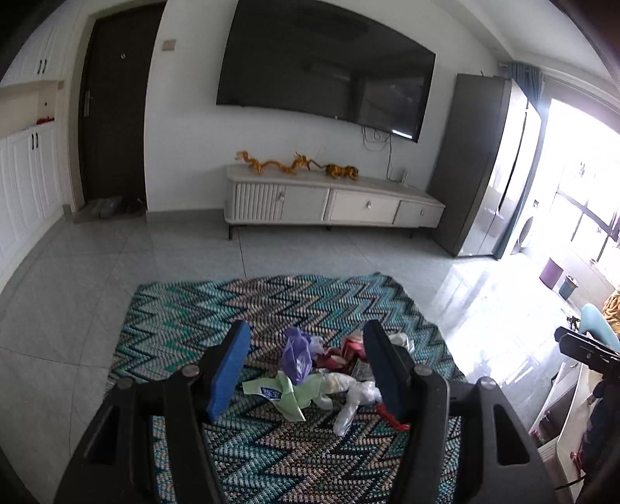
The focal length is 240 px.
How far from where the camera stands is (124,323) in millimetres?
313

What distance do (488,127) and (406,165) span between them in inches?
34.66

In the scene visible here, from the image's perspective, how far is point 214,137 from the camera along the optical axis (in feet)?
4.216

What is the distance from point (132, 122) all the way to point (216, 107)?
3.297ft

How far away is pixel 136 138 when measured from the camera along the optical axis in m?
1.480

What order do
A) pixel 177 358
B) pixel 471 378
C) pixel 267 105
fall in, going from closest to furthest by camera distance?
pixel 177 358 → pixel 471 378 → pixel 267 105

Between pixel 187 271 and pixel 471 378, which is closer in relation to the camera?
pixel 471 378

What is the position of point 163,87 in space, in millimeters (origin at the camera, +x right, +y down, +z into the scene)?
(-886, -1075, 974)

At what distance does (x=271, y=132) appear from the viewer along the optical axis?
1.386 metres

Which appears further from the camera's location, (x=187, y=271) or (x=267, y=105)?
(x=267, y=105)

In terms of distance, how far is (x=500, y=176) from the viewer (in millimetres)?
1437

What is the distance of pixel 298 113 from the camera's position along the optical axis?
1.358m

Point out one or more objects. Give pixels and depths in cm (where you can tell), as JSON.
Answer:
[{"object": "teal zigzag woven rug", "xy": [186, 310], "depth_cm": 36.9}, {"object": "crumpled purple plastic bag", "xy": [297, 354], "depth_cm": 27.2}, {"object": "pale green paper wrapper", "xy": [288, 391], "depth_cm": 25.8}, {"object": "clear scrunched plastic film", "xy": [354, 399]}]

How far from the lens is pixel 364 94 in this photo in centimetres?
134.8

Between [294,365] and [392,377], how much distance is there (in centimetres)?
20.6

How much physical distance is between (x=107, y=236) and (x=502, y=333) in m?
2.779

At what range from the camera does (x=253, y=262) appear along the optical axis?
1.305m

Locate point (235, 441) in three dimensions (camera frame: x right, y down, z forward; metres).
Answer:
(-0.087, 0.219, 0.219)
